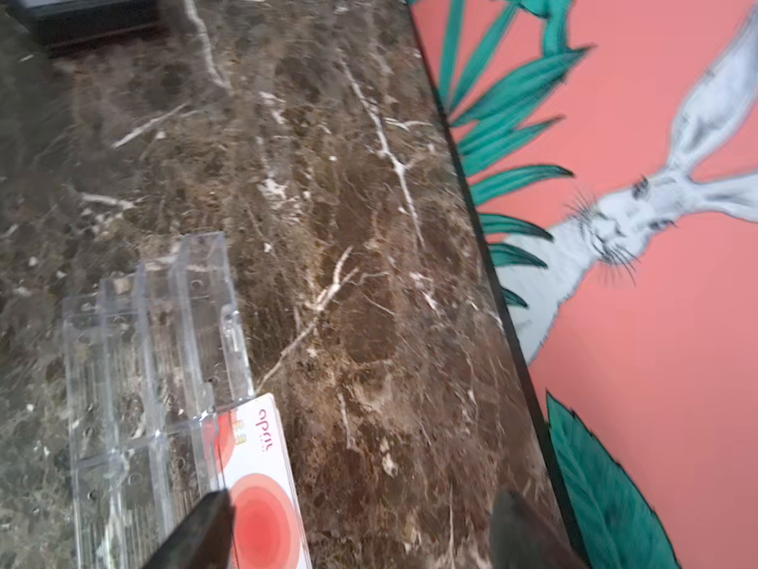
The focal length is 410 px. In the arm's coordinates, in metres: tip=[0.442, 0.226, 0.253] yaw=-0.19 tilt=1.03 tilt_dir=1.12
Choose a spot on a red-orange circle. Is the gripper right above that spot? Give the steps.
Red-orange circle: at (263, 506)
Where the gripper would land: (222, 518)
Gap right in the picture ≈ 0.007 m
Gap up in the picture ≈ 0.004 m
Picture right, in the arm's axes = (cos(yaw), sin(yaw)) = (cos(-0.19), sin(-0.19)) = (0.982, -0.189)
Picture up, in the arm's axes = (-sin(yaw), cos(yaw)) = (0.189, 0.982)
Move = gap right × picture right + gap up × picture up = 0.007 × (0.982, -0.189) + 0.004 × (0.189, 0.982) = (0.008, 0.003) m
New position = tip + move = (0.442, 0.226) + (0.008, 0.003) = (0.450, 0.229) m
Distance to move = √(0.008² + 0.003²) = 0.009 m
Lined up (within 0.02 m)? 0.009 < 0.02, so yes
